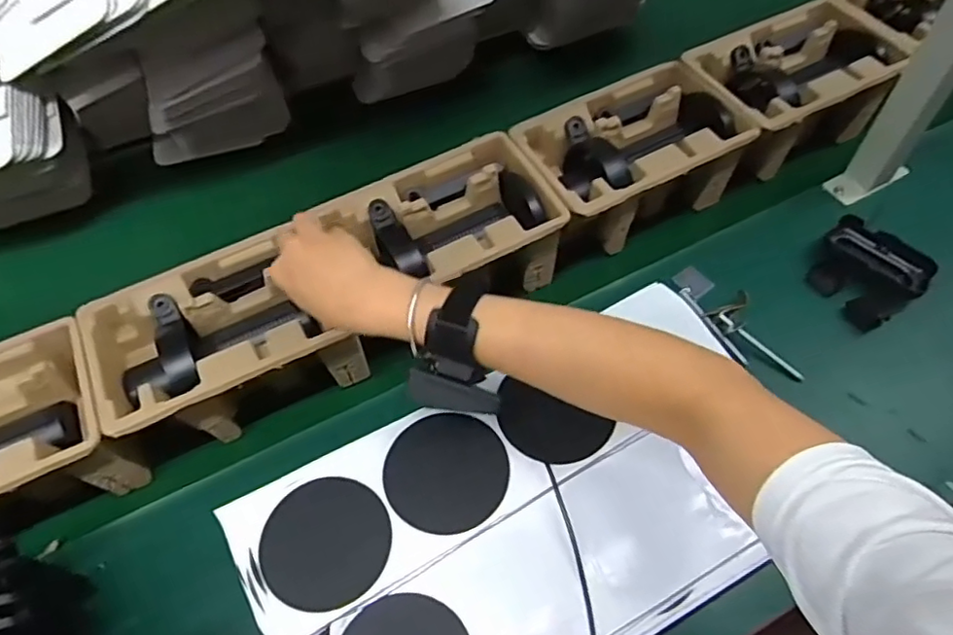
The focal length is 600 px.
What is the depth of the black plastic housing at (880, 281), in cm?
63.0
